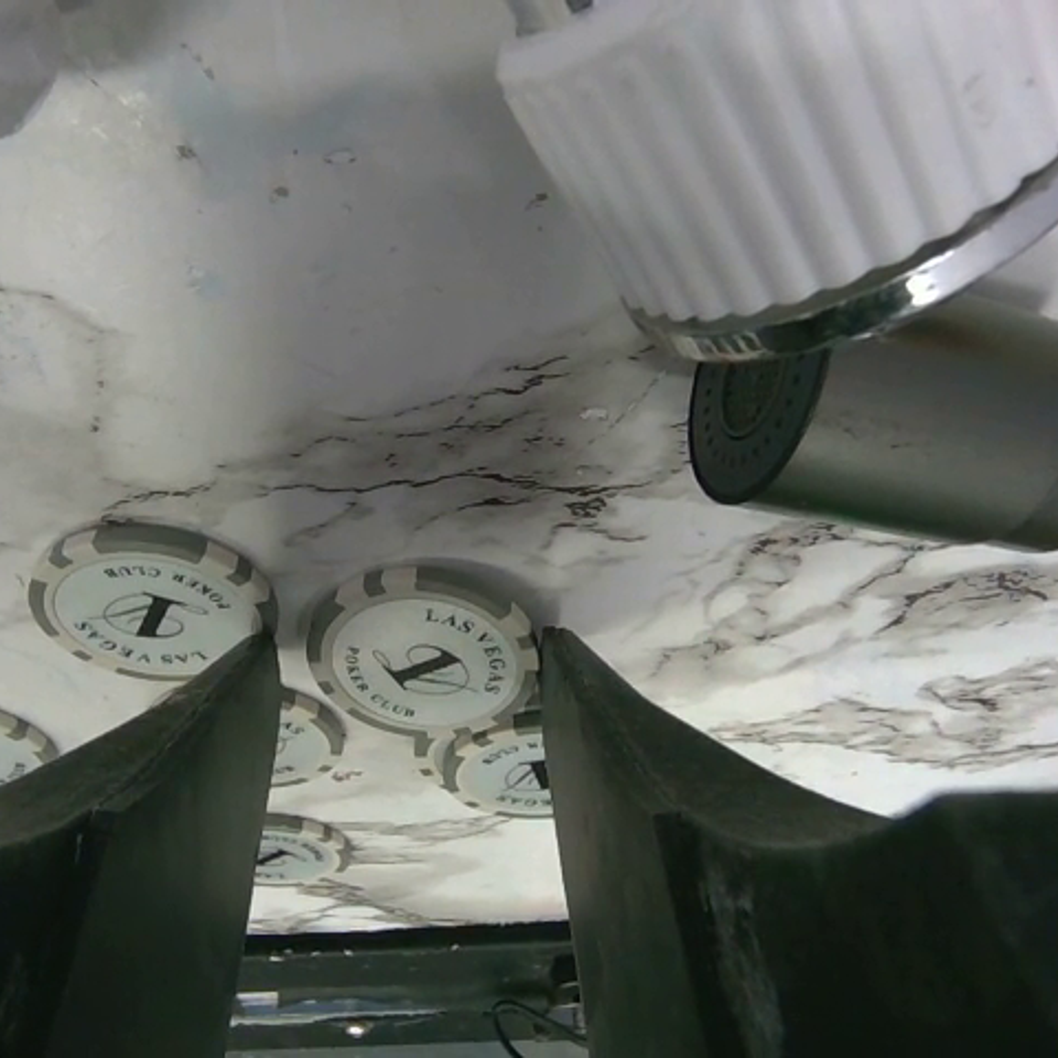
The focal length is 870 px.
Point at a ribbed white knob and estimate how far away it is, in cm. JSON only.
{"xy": [754, 153], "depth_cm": 5.2}
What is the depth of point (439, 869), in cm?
23.6
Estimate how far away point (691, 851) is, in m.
0.059
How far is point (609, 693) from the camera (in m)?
0.109
